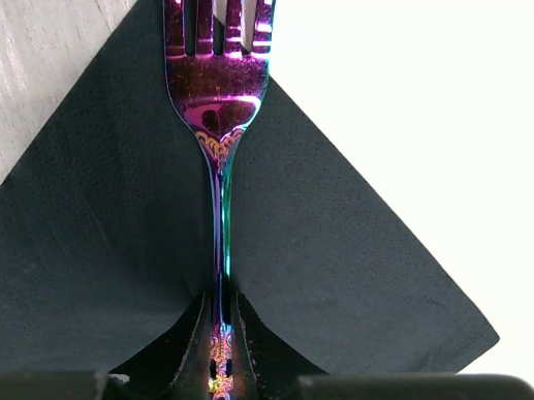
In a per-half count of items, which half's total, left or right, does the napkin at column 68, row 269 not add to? right
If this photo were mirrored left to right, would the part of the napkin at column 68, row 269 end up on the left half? no
